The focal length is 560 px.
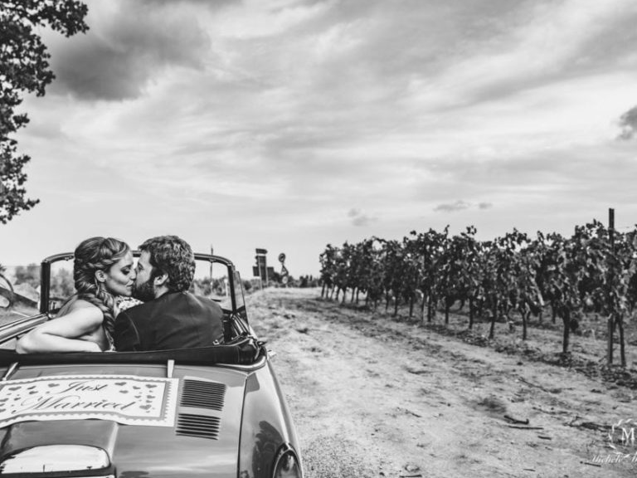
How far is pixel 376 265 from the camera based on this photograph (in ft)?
90.6

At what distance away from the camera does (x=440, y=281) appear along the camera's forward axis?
19913mm

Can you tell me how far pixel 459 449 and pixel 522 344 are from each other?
903 cm

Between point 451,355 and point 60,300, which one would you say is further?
point 451,355

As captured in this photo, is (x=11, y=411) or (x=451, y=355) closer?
(x=11, y=411)

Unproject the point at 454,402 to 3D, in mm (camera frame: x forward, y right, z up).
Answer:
(7776, 1873, -2251)

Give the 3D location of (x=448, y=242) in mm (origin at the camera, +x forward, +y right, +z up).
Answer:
(20526, 4709, -135)

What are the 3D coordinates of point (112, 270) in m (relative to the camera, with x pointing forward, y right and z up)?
(3.28, -1.21, -0.19)

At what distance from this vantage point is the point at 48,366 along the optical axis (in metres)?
2.57

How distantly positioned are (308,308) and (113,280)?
24.4 meters

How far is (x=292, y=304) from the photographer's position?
2912 cm

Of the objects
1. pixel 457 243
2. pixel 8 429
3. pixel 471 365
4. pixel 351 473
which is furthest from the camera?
pixel 457 243

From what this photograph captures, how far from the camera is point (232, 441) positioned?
7.29 ft

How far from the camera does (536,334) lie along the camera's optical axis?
52.9 ft

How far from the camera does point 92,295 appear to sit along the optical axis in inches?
124

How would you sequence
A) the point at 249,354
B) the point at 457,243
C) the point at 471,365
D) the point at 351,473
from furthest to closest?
the point at 457,243, the point at 471,365, the point at 351,473, the point at 249,354

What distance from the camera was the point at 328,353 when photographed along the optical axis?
11997mm

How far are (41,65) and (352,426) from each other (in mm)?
15165

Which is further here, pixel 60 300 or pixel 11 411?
pixel 60 300

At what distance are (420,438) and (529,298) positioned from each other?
398 inches

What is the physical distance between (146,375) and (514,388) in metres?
7.57

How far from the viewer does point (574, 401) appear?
8.10 meters

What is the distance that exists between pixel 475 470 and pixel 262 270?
46435 mm
